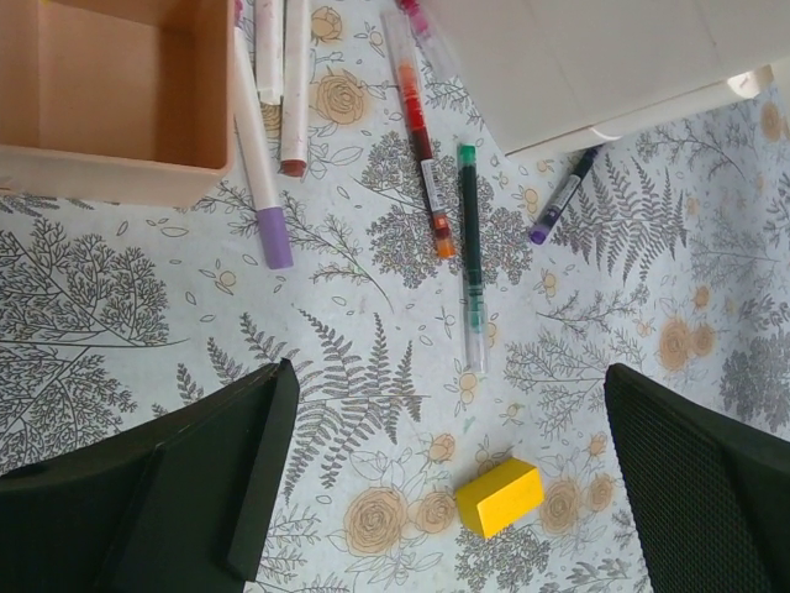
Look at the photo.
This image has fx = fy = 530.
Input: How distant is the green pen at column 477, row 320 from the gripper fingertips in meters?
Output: 0.18 m.
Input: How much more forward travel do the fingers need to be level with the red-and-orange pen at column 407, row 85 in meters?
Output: 0.21 m.
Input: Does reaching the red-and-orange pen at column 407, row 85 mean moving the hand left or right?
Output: Left.
